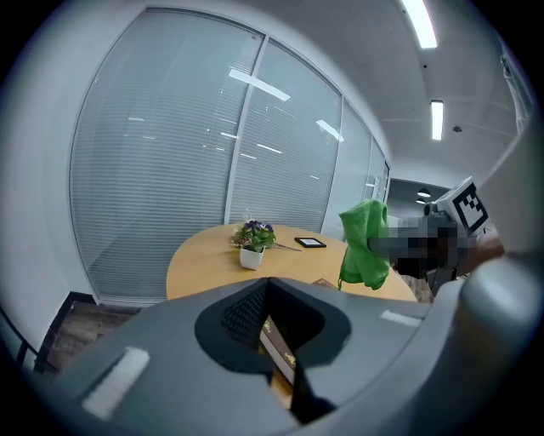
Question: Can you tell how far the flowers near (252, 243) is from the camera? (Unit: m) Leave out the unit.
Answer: 0.358

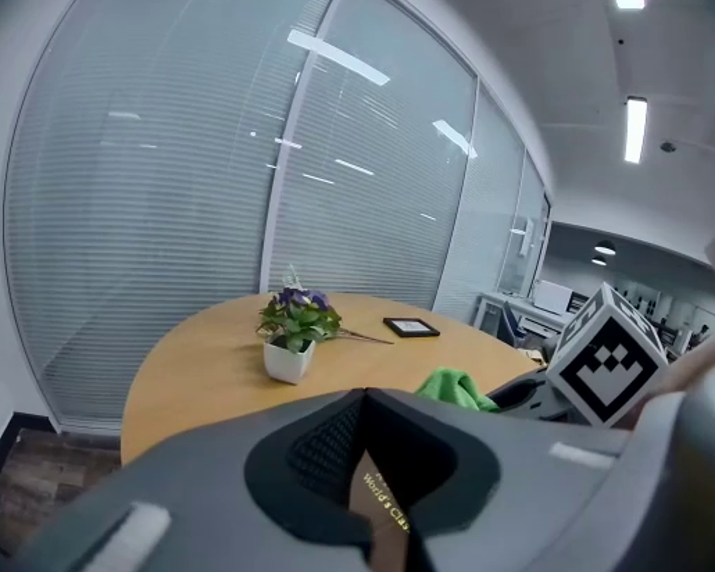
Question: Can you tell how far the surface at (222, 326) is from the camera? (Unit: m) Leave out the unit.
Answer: 0.422

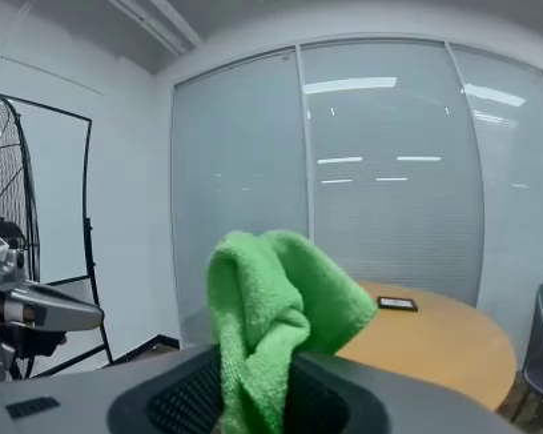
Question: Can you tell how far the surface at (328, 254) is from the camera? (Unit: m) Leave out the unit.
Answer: 1.161

